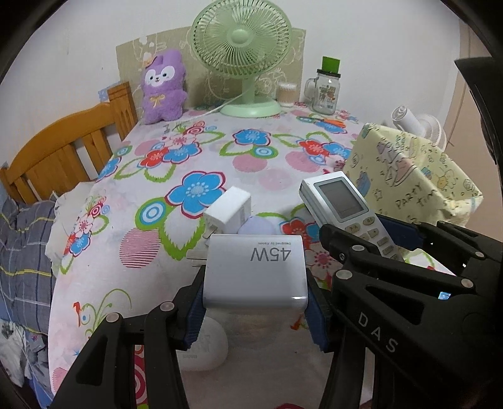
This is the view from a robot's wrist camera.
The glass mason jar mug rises twelve centimetres from the tabletop.
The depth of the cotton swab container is forty-eight centimetres.
